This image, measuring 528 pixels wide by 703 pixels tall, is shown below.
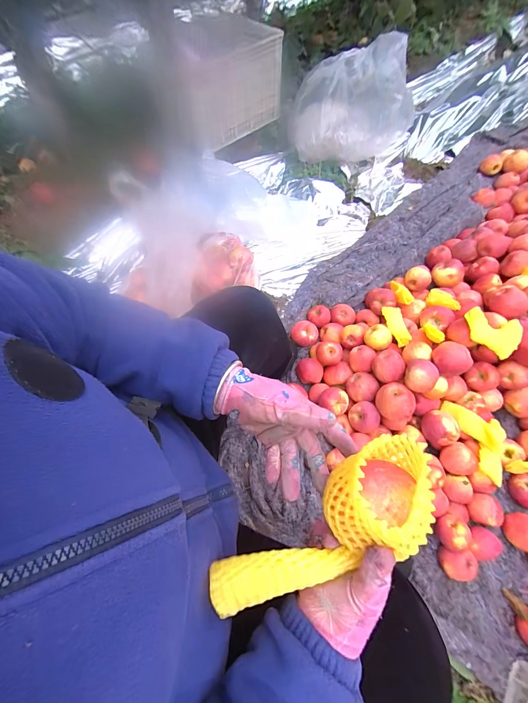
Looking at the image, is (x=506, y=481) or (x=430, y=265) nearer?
(x=506, y=481)

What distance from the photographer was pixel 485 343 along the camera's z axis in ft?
2.36

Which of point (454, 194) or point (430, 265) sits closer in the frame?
point (430, 265)

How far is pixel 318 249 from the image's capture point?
44.18 inches

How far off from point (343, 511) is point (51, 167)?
169.9 cm

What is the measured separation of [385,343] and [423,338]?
10.4 centimetres

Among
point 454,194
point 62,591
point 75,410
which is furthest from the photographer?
point 454,194

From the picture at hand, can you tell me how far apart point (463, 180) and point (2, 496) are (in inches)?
68.91

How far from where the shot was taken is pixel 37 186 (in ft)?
4.14

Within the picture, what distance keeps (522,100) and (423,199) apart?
1091 mm

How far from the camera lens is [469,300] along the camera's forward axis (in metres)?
0.88

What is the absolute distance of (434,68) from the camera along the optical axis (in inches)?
67.79

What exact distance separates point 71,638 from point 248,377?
222 millimetres

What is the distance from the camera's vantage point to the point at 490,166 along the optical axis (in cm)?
129.7

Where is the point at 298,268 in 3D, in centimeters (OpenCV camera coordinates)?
(12.9, -31.0, 108.6)

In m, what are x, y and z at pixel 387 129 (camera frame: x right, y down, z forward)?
(0.504, -0.905, 1.193)

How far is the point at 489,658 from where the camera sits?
605mm

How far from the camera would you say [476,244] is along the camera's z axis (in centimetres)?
100.6

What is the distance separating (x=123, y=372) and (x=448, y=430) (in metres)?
0.75

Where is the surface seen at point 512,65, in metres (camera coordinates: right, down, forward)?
(1.507, -1.737, 1.777)

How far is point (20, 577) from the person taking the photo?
0.13 meters

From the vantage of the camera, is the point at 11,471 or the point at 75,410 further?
the point at 75,410

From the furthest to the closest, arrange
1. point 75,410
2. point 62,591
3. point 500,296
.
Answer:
point 500,296 > point 75,410 > point 62,591
